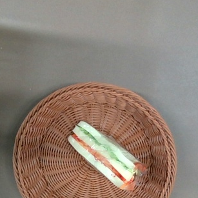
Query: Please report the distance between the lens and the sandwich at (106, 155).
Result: I'd estimate 0.393 meters.
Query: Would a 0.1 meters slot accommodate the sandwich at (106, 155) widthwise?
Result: Yes
